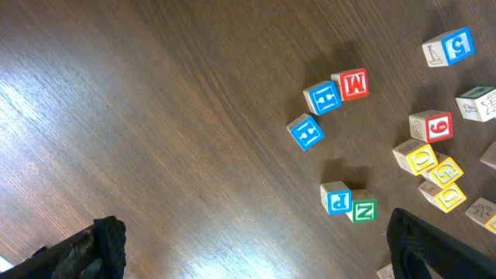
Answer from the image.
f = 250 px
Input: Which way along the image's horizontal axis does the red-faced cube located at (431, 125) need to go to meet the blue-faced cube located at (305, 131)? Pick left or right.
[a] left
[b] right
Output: a
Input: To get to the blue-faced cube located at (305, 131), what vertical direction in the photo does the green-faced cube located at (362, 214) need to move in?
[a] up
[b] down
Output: a
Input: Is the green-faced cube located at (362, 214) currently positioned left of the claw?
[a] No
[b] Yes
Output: a
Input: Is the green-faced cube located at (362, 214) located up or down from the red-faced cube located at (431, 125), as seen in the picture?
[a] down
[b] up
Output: a
